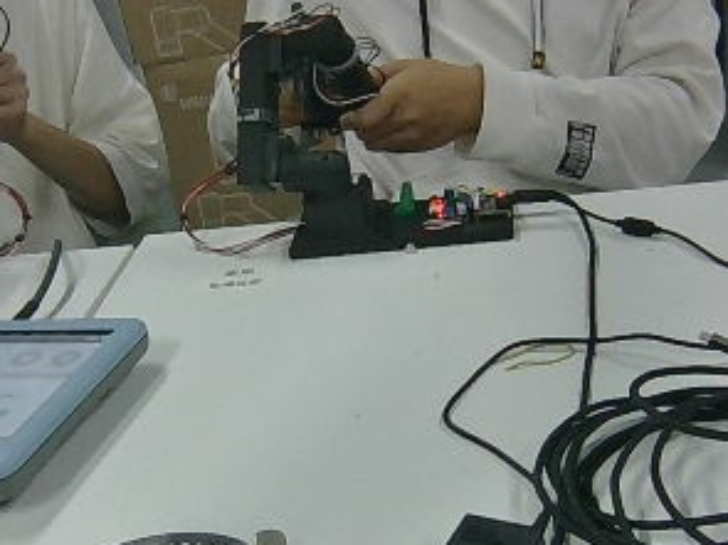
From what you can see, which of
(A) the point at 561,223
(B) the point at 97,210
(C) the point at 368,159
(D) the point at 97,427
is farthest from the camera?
(B) the point at 97,210

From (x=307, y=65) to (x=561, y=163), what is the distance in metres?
0.299

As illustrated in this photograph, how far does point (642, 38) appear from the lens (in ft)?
4.231

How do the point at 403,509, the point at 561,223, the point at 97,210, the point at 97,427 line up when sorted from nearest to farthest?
1. the point at 403,509
2. the point at 97,427
3. the point at 561,223
4. the point at 97,210

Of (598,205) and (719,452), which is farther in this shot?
(598,205)

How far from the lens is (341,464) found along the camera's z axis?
0.720 meters

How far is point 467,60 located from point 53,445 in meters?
0.719

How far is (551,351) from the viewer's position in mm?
812

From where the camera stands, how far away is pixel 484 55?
4.242 feet

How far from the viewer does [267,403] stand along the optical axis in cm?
80.2

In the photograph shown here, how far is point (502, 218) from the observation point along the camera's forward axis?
1005 millimetres

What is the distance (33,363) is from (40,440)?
0.365 ft

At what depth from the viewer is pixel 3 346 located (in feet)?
2.855

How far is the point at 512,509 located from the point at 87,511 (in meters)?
0.266

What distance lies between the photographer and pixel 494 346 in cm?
82.7

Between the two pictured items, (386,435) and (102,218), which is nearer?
(386,435)

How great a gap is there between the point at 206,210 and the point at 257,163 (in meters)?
0.239

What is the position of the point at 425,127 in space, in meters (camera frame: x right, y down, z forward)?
(0.061, -0.143, 1.153)

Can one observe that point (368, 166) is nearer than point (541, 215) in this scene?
No

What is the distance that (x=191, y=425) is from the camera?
789 millimetres

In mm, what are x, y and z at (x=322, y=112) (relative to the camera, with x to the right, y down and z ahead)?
(-39, -149, 1087)

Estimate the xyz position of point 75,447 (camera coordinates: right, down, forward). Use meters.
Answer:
(-0.199, 0.121, 0.784)

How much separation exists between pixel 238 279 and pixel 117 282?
0.382 feet
